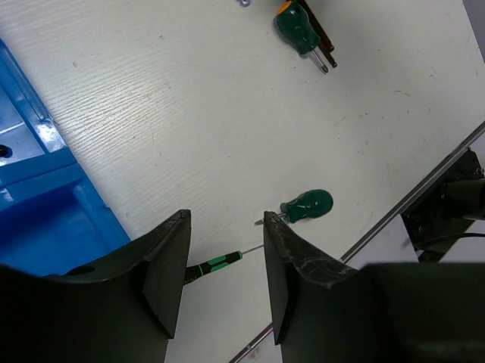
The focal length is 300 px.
If the green-handled screwdriver @ [314, 203] were nudged slightly to the right from the camera's view, would the green-handled screwdriver @ [314, 203] and the dark screwdriver @ [195, 271] end up closer together or further apart?
further apart
If this photo were rotated 180 degrees, which would then sit nearer the top edge, the green-handled screwdriver @ [314, 203] or the dark screwdriver @ [195, 271]?
the dark screwdriver
